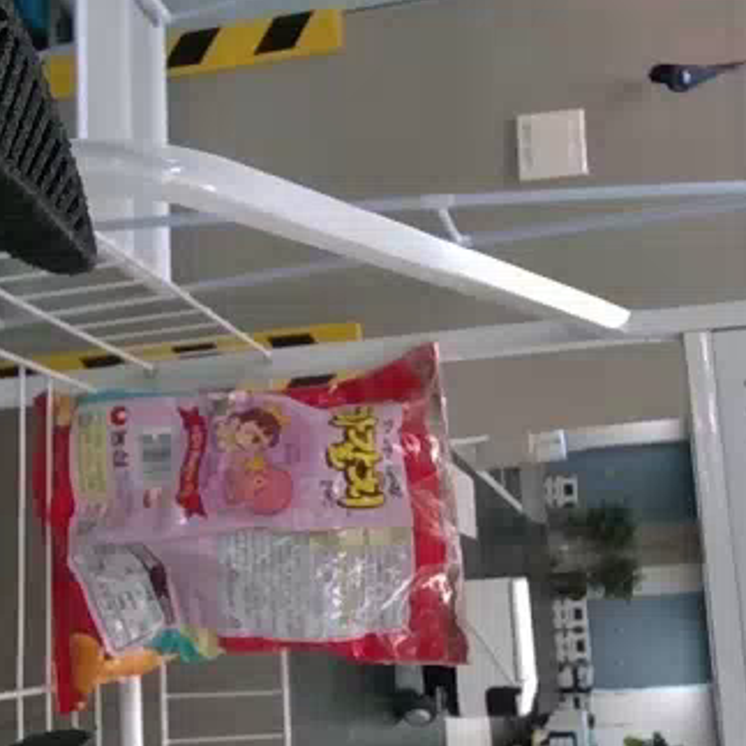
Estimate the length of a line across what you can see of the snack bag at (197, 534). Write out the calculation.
True size ≈ 20.6 cm
Edges: (53, 552), (452, 503)
Size in pixels = √((452 - 53)² + (552 - 503)²) = 402 px
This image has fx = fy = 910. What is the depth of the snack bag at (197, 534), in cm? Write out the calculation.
Depth = focal length × true size / size in pixels = 910 × 20.6 / 402 = 46.6 cm
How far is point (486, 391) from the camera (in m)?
1.768
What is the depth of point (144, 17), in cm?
154.8
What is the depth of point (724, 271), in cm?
149.0
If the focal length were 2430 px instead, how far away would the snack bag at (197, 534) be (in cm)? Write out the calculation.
Depth = focal length × true size / size in pixels = 2430 × 20.6 / 402 = 124.5 cm
